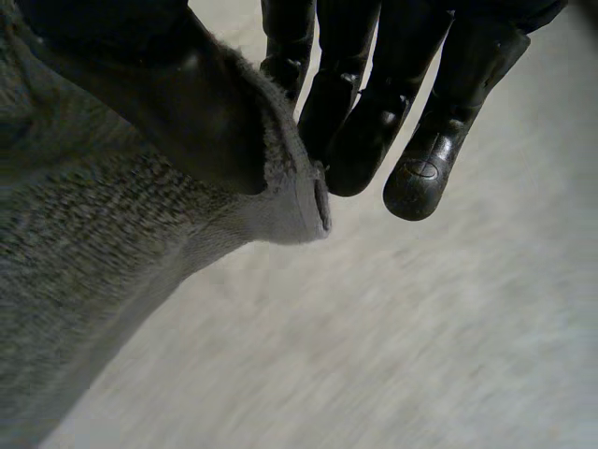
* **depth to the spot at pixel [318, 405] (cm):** 53
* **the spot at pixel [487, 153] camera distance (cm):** 71
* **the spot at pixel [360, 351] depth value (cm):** 56
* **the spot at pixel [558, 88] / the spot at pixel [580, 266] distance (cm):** 39
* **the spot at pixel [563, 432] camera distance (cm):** 62
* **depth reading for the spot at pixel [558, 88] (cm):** 80
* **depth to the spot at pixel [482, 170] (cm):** 70
